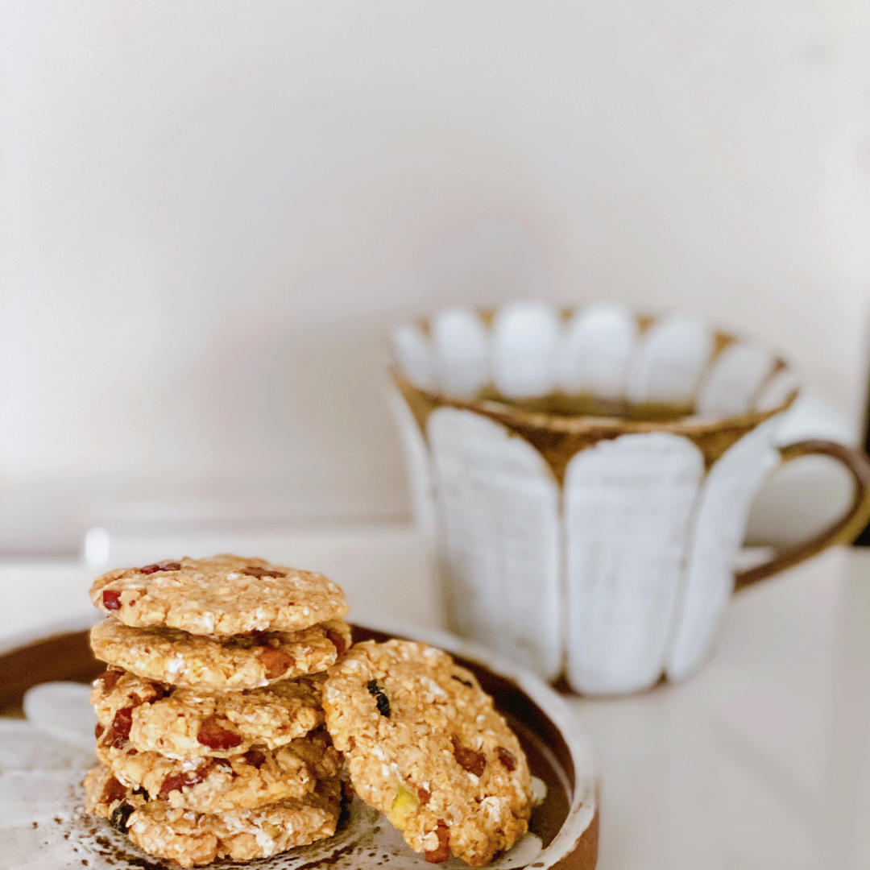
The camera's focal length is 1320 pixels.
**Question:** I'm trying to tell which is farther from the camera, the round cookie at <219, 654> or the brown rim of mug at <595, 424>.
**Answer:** brown rim of mug

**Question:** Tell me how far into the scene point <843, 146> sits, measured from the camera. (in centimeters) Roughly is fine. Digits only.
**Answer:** 49

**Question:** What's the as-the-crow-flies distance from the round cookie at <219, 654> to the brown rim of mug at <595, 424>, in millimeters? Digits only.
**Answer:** 118

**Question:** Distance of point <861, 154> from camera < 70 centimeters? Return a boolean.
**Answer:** True

